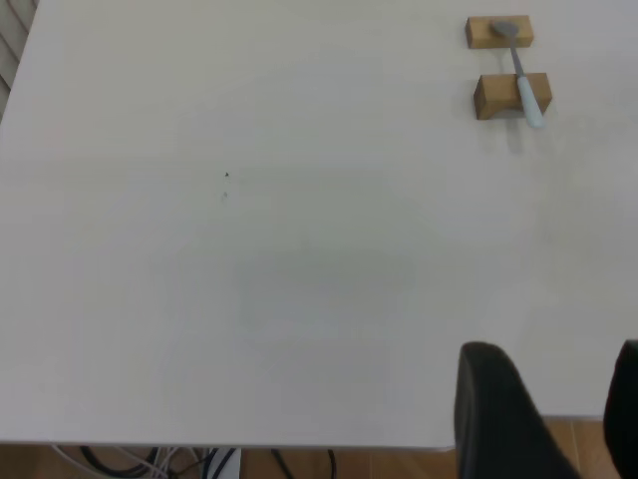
Q1. Find the distance between the spot at (542, 313) and the camera. Answer in m. Digits only.
A1. 0.488

Q2. Depth estimate for the spoon at pixel (524, 80), please. Answer in m. Digits only.
A2. 0.547

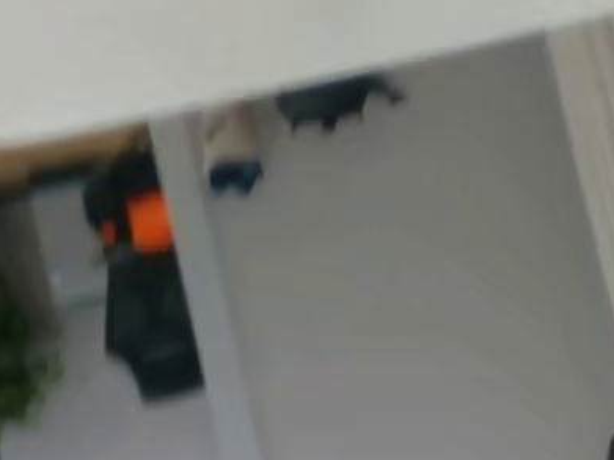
Q3. Find the distance between the spot at (377, 346) and the camera. Answer in m. Digits only.
A3. 1.653

Q4. Depth estimate for the spot at (275, 374), please. Answer in m. Digits only.
A4. 1.706

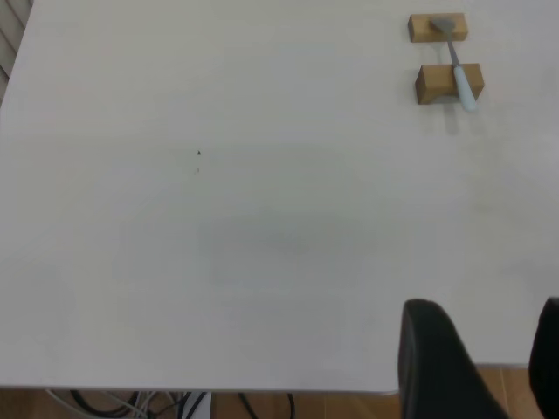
Q5. Find the distance between the spoon at pixel (462, 80) and the camera. Answer in m. Digits only.
A5. 0.540

Q6. Depth estimate for the spot at (479, 354), please. Answer in m. Digits only.
A6. 0.457

